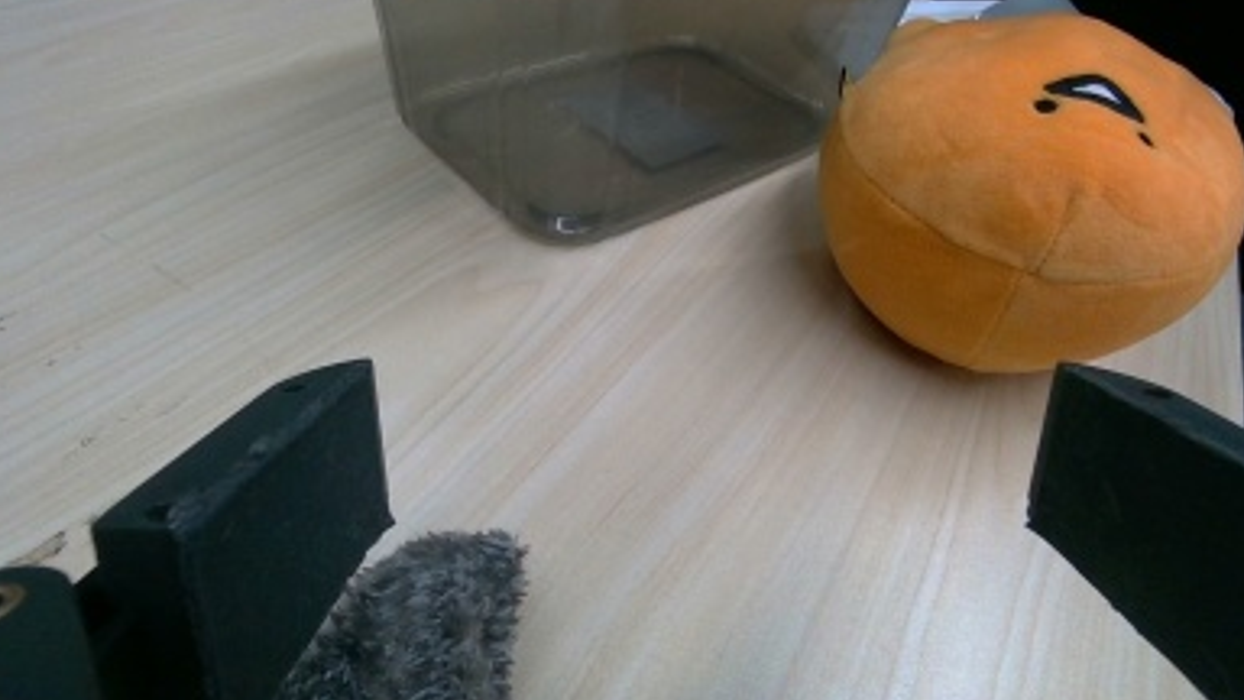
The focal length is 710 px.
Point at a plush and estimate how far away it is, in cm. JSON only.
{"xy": [1031, 170], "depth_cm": 18.2}
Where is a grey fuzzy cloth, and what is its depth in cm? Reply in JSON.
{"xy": [403, 665], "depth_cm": 11.9}
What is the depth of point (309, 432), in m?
0.075
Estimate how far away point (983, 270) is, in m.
0.194
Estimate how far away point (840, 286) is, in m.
0.271
